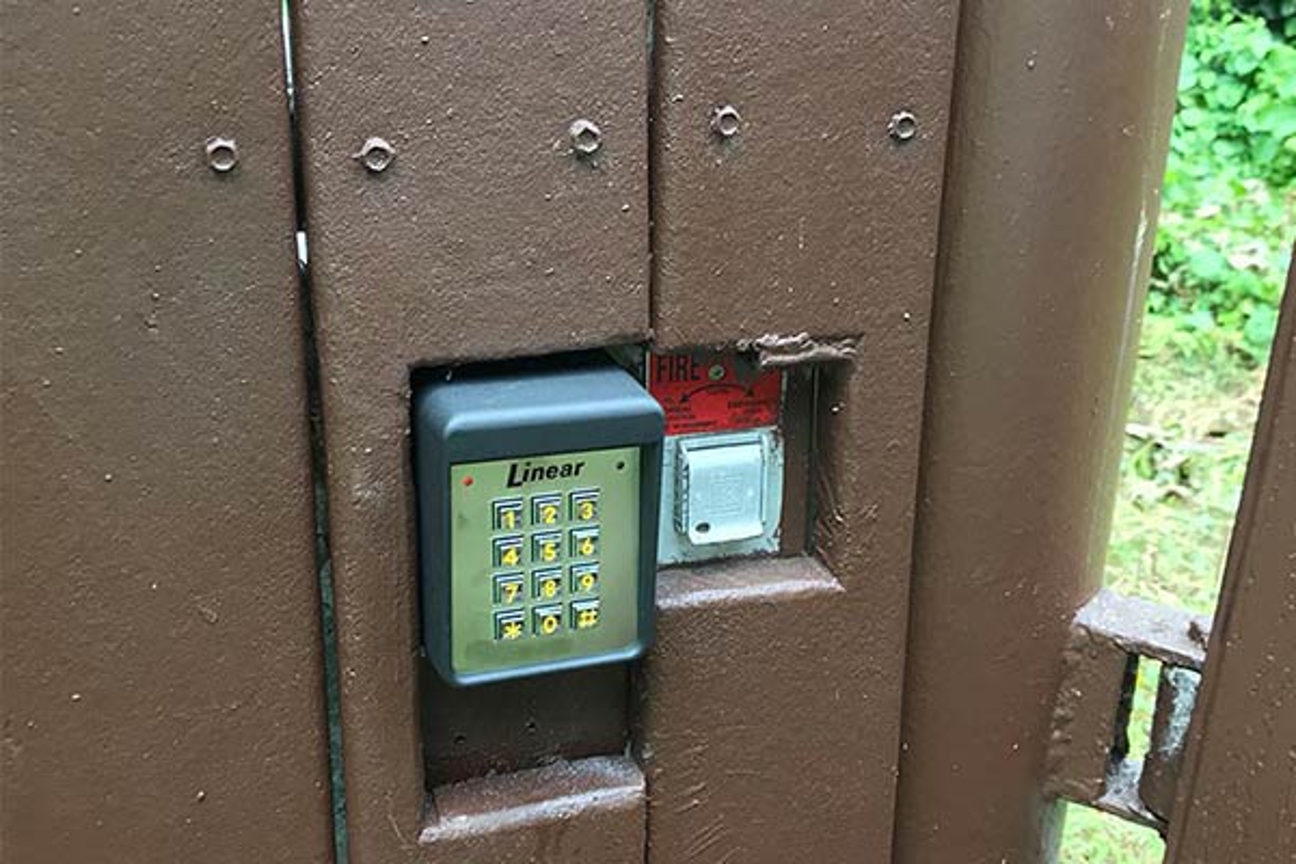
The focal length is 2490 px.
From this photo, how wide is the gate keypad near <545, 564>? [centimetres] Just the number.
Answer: 4.9
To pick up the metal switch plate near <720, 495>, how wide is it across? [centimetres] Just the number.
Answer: 7.0
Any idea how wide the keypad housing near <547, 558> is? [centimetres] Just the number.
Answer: 9.4
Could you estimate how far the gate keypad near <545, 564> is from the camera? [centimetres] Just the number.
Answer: 113.9
